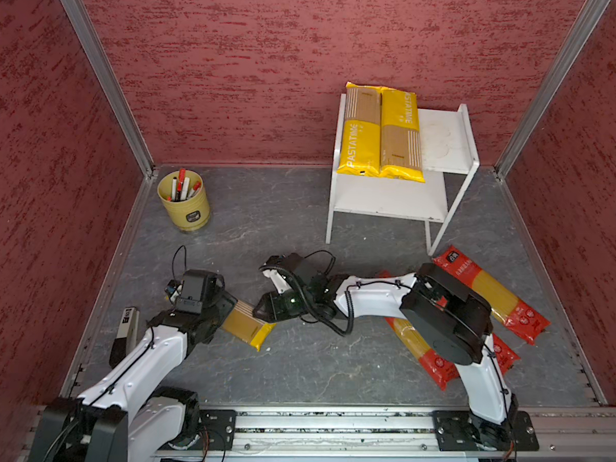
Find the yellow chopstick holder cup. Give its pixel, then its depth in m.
(182, 191), 1.016 m
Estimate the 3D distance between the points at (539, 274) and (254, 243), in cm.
80.2
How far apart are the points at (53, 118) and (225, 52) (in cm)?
42.3
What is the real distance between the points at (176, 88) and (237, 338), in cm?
68.8
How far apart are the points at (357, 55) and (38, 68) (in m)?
0.717
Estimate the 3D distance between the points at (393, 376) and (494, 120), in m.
0.793
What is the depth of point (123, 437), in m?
0.426
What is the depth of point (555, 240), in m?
1.015
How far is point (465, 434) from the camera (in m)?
0.747
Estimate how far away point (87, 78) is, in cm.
94.3
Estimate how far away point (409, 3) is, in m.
0.854
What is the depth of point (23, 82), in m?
0.726
